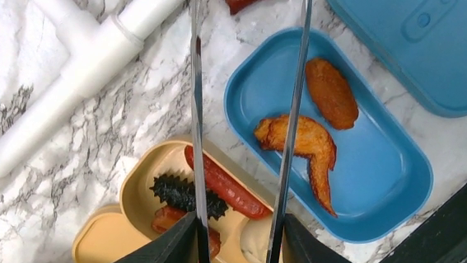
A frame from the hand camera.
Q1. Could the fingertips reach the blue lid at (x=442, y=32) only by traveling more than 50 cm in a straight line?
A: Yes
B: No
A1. B

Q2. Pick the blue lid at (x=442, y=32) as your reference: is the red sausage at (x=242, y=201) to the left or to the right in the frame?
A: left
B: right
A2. A

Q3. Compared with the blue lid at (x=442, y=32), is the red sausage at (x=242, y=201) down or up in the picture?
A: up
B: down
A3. B

